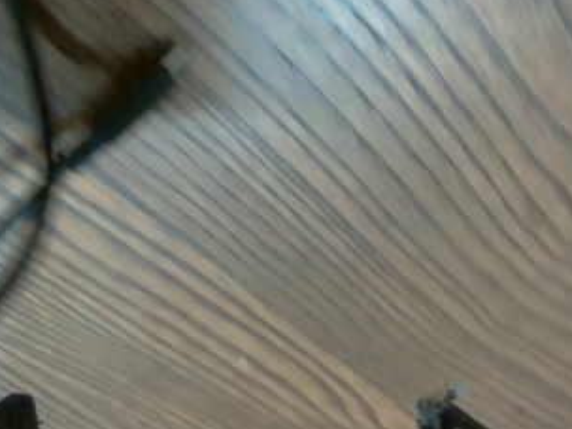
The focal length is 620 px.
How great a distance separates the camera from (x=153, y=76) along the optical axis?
159 millimetres

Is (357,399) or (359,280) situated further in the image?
(357,399)

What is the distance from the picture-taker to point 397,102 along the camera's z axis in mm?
180

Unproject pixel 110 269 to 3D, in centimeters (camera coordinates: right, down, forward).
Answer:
(-5.5, 1.7, 18.8)

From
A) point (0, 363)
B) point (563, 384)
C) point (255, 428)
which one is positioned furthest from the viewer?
point (563, 384)

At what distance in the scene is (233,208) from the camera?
0.19 m

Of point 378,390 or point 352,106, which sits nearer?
point 352,106

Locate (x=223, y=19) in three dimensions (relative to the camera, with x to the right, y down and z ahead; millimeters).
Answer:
(-16, -50, 156)

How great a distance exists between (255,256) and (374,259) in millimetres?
41

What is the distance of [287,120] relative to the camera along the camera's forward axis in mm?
175

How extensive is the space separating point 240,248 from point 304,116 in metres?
0.05

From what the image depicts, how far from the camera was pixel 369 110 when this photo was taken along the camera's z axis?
0.18 meters

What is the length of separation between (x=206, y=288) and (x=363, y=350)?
0.07 metres

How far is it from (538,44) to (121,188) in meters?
0.13

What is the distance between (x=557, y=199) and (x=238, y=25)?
0.411ft

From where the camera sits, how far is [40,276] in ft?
0.60

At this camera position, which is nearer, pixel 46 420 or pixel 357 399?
pixel 46 420

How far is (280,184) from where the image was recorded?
185 millimetres

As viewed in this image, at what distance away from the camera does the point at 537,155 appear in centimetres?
20.2

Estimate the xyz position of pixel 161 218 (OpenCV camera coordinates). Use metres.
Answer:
(-0.038, 0.001, 0.182)

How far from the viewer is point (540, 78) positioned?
0.19 meters

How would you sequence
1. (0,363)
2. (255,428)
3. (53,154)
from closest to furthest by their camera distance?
(53,154) → (0,363) → (255,428)

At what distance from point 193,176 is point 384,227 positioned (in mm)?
66
